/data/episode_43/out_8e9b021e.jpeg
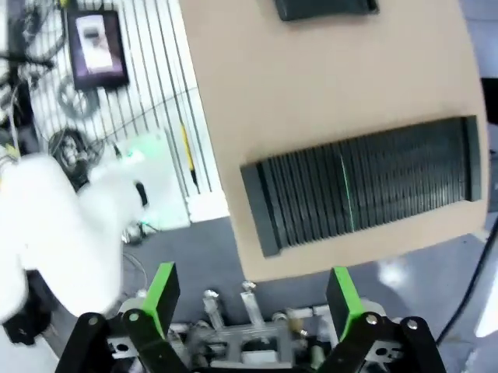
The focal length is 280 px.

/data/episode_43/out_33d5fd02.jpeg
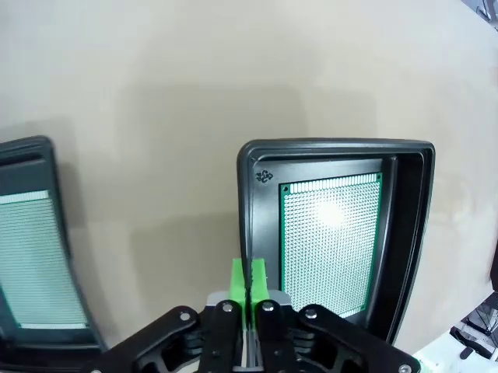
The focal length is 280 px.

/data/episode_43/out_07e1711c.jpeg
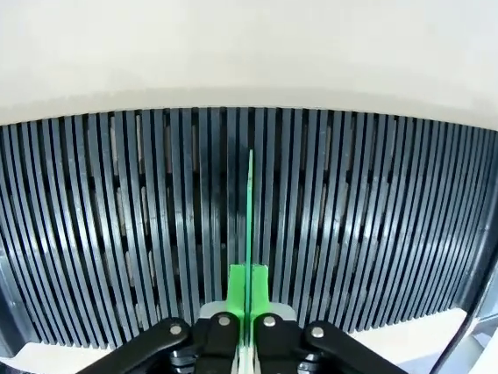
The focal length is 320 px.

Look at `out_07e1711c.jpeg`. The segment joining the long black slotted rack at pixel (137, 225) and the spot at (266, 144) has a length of 93 mm.
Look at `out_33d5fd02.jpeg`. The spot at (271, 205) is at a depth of 152 mm.
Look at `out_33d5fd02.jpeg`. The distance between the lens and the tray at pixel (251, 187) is 121 mm.
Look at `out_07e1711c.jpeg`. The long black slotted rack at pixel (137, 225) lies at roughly 186 mm from the camera.
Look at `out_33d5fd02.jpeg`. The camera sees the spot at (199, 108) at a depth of 196 mm.
